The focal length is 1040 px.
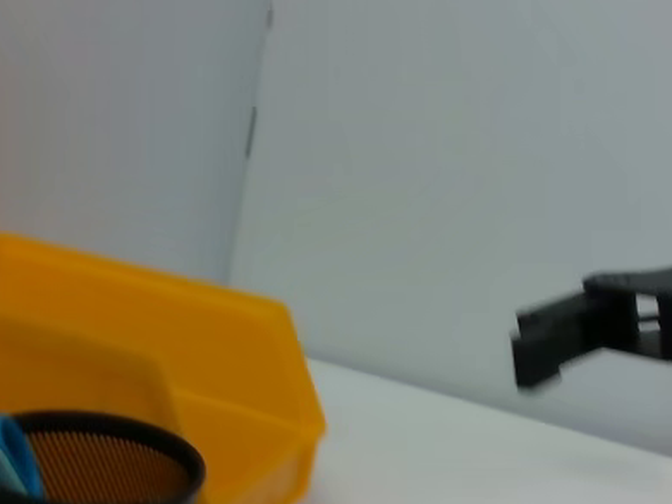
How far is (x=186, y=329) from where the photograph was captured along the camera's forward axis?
1.831ft

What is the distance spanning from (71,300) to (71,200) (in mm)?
109

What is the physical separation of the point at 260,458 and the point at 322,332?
365 mm

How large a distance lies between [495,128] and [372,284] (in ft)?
0.541

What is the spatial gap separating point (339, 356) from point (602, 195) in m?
0.256

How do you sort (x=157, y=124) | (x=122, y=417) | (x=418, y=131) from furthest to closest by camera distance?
1. (x=418, y=131)
2. (x=157, y=124)
3. (x=122, y=417)

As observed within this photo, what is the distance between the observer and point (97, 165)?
26.84 inches

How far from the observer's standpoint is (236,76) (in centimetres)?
85.1

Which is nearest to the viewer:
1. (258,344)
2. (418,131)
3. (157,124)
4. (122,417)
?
(122,417)

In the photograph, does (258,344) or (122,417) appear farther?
(258,344)

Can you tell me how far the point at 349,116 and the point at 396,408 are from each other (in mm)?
246

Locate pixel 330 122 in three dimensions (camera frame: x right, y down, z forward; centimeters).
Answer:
(-0.4, -10.8, 87.8)

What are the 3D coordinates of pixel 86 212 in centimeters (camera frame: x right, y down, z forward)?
(-16.4, -2.6, 68.3)

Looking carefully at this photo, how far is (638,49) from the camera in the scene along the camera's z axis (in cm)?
80.2

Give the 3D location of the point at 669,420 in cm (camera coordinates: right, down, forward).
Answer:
(25.9, 13.2, 83.4)

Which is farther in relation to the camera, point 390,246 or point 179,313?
point 390,246

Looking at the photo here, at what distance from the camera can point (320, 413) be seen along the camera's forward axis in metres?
0.548

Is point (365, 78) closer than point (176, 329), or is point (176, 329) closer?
point (176, 329)

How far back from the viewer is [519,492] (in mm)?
676

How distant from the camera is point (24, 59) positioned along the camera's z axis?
1.928 feet

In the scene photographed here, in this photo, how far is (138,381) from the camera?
1.393 feet

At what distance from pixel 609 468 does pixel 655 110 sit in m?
0.268

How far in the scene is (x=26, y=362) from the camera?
442 millimetres
